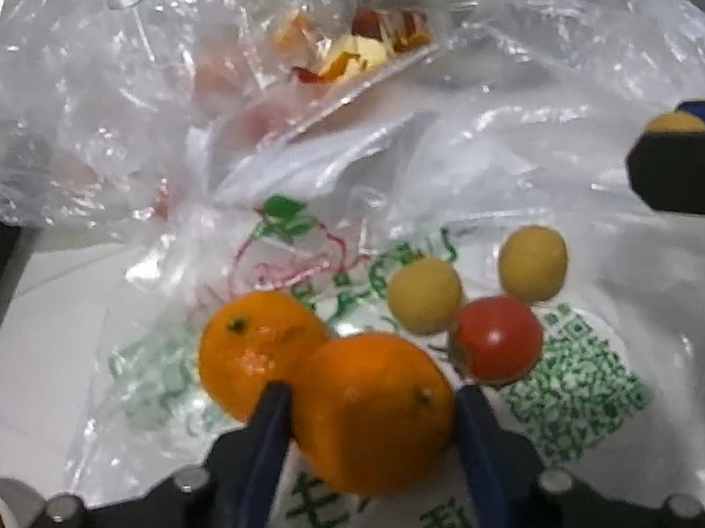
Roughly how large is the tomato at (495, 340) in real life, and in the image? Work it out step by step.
Physical span ≈ 2.9 cm
Edges: (448, 340), (542, 340)
Span in the image = 542 - 448 = 94 px
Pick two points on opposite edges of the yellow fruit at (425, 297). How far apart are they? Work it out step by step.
Physical span ≈ 2.6 cm
Edges: (391, 314), (460, 280)
Span in the image = sqrt((460 - 391)^2 + (314 - 280)^2) = 77 px
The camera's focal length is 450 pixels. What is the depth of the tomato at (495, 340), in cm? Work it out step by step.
Distance from the camera = focal length * physical span / span in the image = 450 * 2.9 / 94 = 13.9 cm
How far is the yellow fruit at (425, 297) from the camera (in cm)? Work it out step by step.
Distance from the camera = focal length * physical span / span in the image = 450 * 2.6 / 77 = 15.2 cm
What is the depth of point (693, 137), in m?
0.071
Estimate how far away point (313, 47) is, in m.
0.323
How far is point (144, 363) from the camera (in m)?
0.168
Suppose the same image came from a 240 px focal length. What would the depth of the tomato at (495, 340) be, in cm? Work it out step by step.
Distance from the camera = focal length * physical span / span in the image = 240 * 2.9 / 94 = 7.4 cm
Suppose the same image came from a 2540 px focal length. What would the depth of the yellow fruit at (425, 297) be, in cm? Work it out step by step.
Distance from the camera = focal length * physical span / span in the image = 2540 * 2.6 / 77 = 85.8 cm
